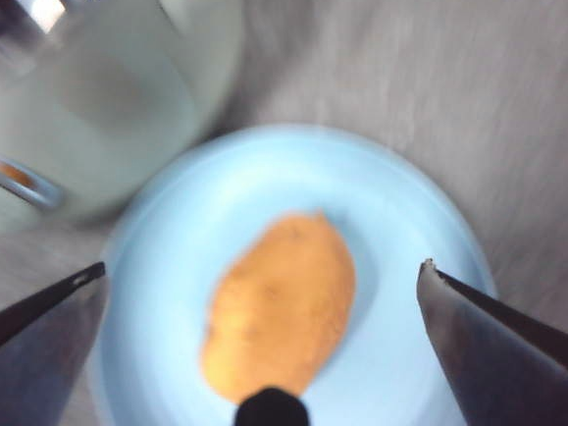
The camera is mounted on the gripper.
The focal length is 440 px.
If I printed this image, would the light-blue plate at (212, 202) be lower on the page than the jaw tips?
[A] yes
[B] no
B
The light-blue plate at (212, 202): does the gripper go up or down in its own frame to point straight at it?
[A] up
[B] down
B
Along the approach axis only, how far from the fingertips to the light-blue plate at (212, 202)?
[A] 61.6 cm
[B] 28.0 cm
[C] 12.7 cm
C
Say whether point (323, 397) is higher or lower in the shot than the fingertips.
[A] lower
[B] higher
A
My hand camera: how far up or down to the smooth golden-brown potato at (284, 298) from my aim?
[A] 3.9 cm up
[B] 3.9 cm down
B
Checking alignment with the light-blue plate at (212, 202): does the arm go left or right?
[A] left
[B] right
A
